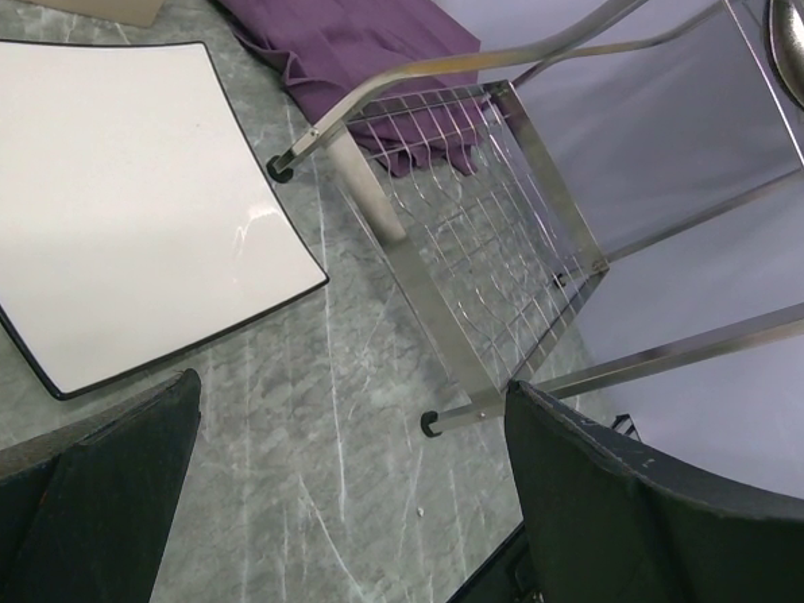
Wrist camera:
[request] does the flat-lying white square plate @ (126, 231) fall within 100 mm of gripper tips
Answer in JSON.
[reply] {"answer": false}
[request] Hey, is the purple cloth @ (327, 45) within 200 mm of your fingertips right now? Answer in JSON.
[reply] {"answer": false}
